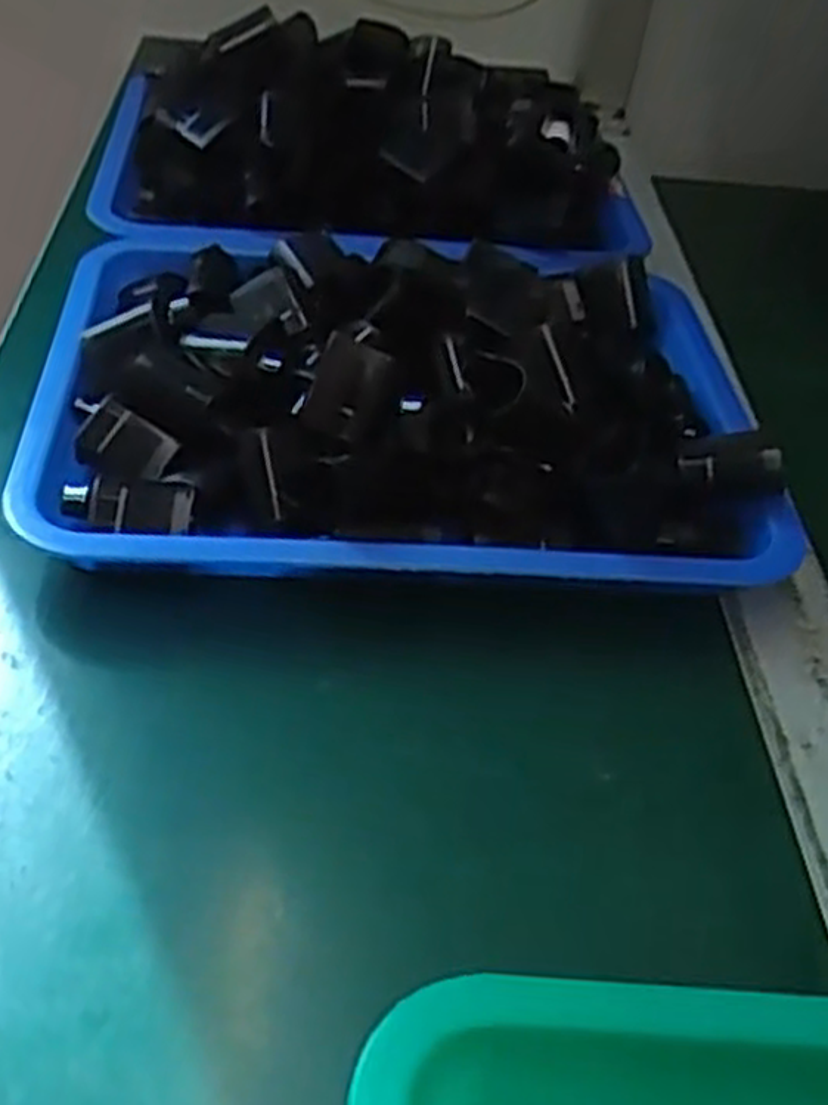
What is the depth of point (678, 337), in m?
0.482
